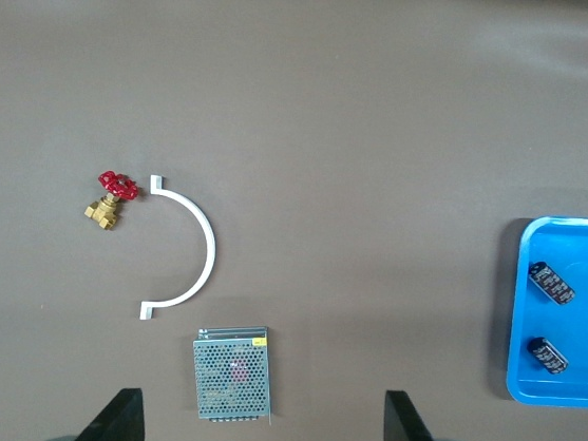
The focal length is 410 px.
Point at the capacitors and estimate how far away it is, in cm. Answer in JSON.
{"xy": [552, 283], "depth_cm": 55.5}
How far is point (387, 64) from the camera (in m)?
0.558
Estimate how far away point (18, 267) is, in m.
0.576
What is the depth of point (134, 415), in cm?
14.4
